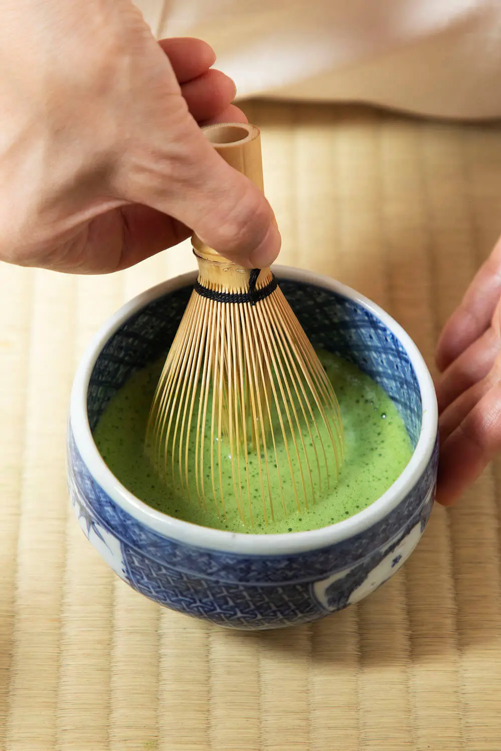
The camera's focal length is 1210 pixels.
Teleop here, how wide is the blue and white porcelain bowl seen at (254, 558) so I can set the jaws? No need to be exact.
around 11 cm
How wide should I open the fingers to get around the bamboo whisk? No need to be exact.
around 6 cm
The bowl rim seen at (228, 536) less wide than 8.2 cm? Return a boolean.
false
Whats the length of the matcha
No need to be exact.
around 10 cm
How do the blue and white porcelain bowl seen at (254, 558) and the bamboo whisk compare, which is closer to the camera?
the blue and white porcelain bowl
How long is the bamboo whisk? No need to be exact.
around 13 cm
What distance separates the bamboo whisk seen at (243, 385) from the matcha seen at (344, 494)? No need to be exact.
around 5 cm
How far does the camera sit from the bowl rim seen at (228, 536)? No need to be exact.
around 34 cm
